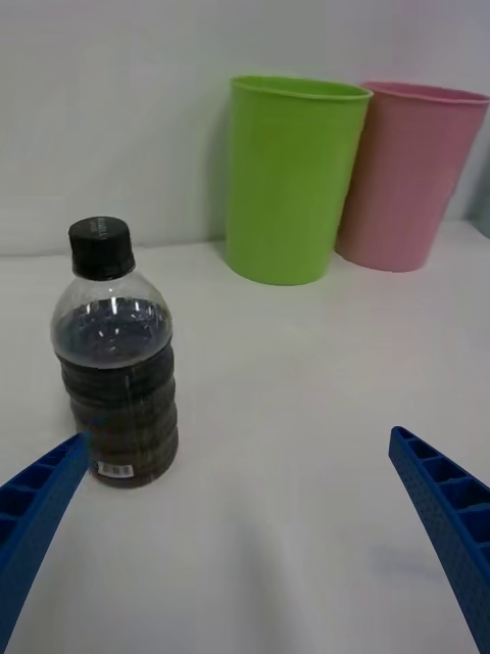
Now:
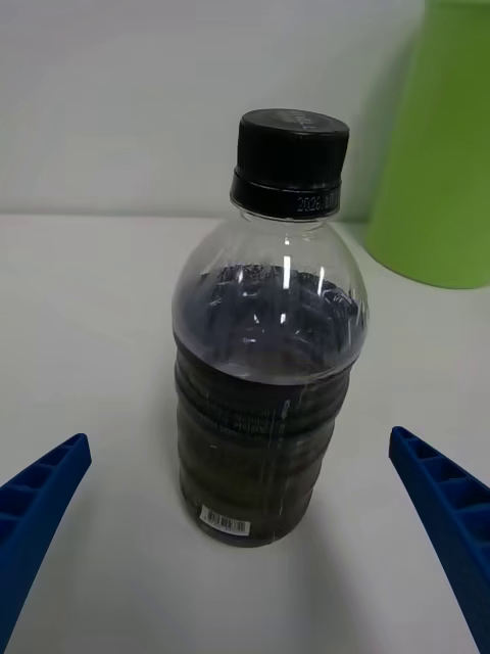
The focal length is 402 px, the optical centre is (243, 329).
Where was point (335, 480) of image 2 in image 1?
[196, 434]
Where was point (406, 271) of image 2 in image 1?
[254, 277]
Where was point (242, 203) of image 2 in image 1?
[78, 272]
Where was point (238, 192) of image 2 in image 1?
[76, 268]
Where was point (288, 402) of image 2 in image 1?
[127, 377]
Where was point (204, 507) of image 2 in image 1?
[100, 462]
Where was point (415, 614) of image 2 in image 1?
[244, 497]
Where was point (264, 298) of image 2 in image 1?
[101, 322]
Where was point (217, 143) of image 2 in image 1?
[87, 192]
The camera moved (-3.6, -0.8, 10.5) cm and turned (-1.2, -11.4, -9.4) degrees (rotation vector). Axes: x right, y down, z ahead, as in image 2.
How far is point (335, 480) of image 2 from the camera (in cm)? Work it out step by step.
Match in image 1: (196, 434)
Lens distortion: small
With the camera's turn undone = (196, 434) rotated by (1.2, 11.4, 9.4) degrees = (260, 422)
Shift in x = 260 - 335 = -75 px
Pixels from centre = 260 - 243 = 17 px
Depth = (focal length * move right - pixels from centre * move ahead) / shift = (402 * (-3.6) - 17 * 10.5) / (-75) = (-1447.2 - 178.5) / (-75) = -1625.7 / (-75) = 21.7 cm
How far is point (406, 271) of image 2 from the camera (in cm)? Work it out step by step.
Match in image 1: (254, 277)
Lens distortion: small
With the camera's turn undone = (254, 277) rotated by (1.2, 11.4, 9.4) degrees = (345, 276)
Shift in x = 345 - 406 = -61 px
Pixels from centre = 345 - 243 = 102 px
Depth = (focal length * move right - pixels from centre * move ahead) / shift = (402 * (-3.6) - 102 * 10.5) / (-61) = (-1447.2 - 1071) / (-61) = -2518.2 / (-61) = 41.3 cm
